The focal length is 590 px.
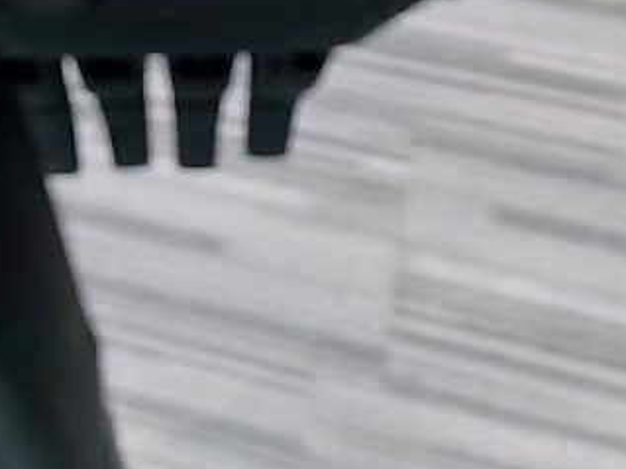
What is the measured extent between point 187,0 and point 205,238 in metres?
0.57

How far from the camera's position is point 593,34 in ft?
2.55

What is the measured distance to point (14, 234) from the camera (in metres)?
0.07

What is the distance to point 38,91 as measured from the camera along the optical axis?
0.11 m

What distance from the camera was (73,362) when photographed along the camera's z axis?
0.08 m

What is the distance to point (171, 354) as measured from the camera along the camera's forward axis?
0.59m

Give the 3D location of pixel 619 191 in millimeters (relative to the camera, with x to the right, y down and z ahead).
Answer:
(322, -51, 723)

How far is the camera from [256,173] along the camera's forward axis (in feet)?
2.12

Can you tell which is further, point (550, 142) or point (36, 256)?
point (550, 142)

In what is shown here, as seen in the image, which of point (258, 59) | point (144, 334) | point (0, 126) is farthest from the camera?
point (144, 334)

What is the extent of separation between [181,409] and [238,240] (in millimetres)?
175

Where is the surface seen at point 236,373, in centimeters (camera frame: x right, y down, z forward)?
(-7.6, 13.5, 59.3)

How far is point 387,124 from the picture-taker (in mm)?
692

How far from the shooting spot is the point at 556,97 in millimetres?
743

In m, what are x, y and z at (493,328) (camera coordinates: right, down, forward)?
(0.172, 0.090, 0.653)

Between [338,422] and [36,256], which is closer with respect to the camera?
[36,256]

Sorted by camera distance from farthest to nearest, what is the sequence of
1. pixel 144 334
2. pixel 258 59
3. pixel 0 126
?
pixel 144 334 > pixel 258 59 > pixel 0 126

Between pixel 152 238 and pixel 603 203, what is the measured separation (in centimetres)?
48.5

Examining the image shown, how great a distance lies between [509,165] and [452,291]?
0.16 meters

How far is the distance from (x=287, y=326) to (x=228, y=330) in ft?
0.19

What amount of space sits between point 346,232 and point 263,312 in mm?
123

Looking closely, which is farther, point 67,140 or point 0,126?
point 67,140

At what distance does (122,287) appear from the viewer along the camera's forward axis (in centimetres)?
59.5
